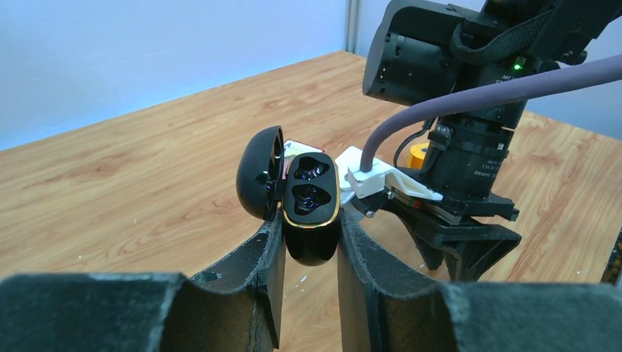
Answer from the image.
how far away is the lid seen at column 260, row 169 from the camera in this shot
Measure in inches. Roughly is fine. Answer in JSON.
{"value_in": 5}
